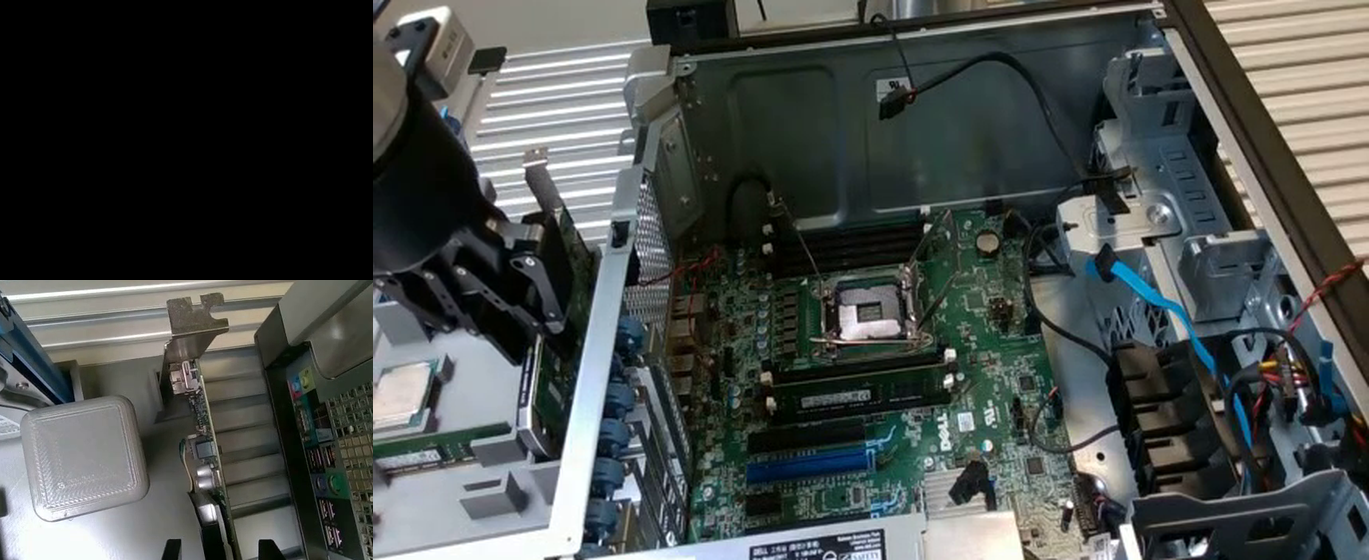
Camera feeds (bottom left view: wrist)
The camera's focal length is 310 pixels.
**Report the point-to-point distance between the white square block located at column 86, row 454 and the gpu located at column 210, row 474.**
Roughly 7.4cm.

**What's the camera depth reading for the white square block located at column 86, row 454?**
It's 7.8cm away.

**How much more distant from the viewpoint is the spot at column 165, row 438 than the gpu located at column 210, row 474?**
The spot at column 165, row 438 is 8.2cm farther back.

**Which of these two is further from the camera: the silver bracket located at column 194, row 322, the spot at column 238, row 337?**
The spot at column 238, row 337 is further.

